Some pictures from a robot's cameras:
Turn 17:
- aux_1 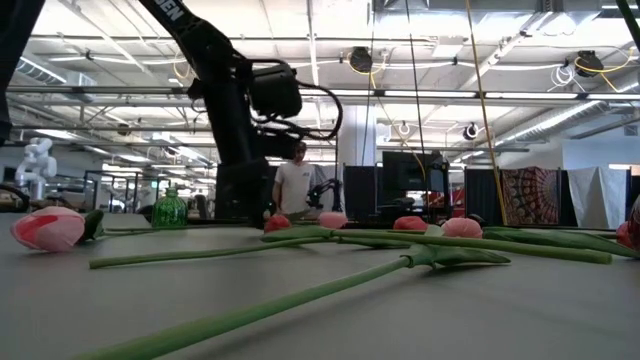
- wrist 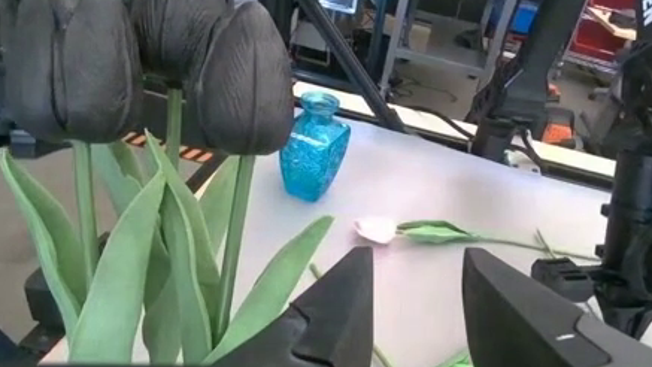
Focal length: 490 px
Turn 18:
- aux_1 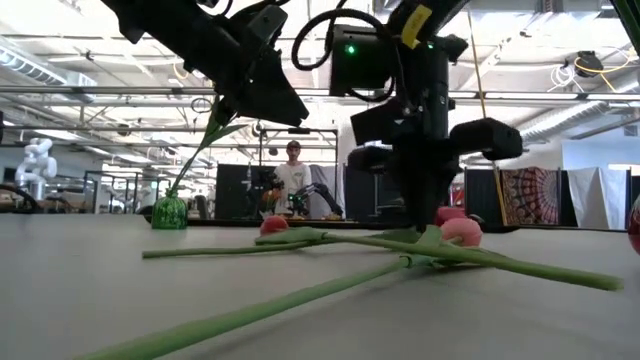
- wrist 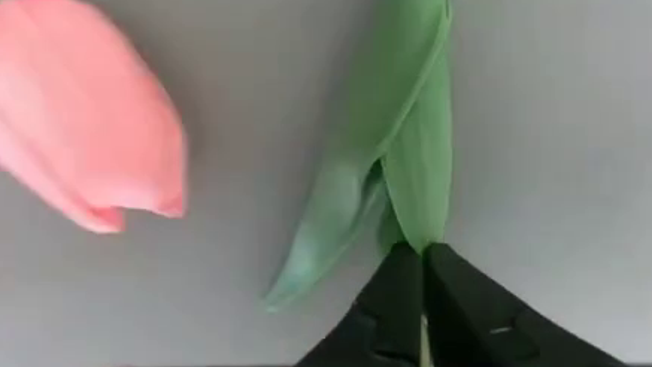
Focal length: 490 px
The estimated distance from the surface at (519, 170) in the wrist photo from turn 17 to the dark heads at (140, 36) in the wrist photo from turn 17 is 68.1 cm.
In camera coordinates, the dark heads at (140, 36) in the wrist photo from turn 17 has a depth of 15.9 cm.
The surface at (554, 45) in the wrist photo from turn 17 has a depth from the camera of 57.9 cm.
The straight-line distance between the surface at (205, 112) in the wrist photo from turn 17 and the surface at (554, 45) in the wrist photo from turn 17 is 56.7 cm.
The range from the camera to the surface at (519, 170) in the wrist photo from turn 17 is 73.3 cm.
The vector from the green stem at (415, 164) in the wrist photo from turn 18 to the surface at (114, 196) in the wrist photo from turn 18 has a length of 6.1 cm.
